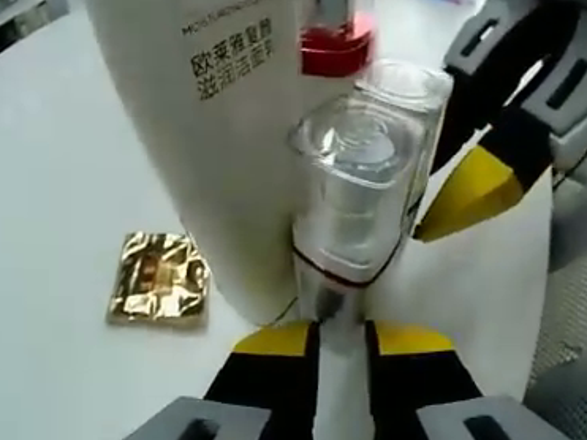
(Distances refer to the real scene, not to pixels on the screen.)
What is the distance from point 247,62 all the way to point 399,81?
0.053 m

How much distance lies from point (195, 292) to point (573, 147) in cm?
19.0

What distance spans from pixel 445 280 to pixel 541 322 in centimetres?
7.5

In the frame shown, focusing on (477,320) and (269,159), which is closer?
(269,159)

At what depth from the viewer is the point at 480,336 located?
153mm

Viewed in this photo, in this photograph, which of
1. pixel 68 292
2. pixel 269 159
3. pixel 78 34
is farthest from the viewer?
pixel 78 34

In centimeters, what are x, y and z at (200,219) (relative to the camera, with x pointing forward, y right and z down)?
(7.7, -2.2, 0.0)

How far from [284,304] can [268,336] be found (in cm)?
2.8

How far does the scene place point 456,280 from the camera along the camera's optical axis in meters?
0.176

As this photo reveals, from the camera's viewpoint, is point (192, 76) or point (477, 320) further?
point (477, 320)

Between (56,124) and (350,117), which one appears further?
(56,124)

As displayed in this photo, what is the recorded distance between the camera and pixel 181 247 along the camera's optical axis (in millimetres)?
198

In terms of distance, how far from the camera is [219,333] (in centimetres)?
16.6

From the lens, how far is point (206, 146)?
63mm

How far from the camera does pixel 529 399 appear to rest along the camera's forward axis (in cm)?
13.4

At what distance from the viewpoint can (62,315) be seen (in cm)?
16.8

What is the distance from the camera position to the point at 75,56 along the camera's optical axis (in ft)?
1.399

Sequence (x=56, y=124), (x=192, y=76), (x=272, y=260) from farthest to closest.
(x=56, y=124)
(x=272, y=260)
(x=192, y=76)

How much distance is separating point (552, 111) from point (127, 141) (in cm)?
30.1

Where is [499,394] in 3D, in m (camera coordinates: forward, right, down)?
(0.130, 0.099, 0.093)

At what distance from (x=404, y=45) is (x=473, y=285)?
0.340 metres

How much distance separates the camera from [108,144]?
0.266 meters

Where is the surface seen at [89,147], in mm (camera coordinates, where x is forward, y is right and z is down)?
(265, -192, -59)
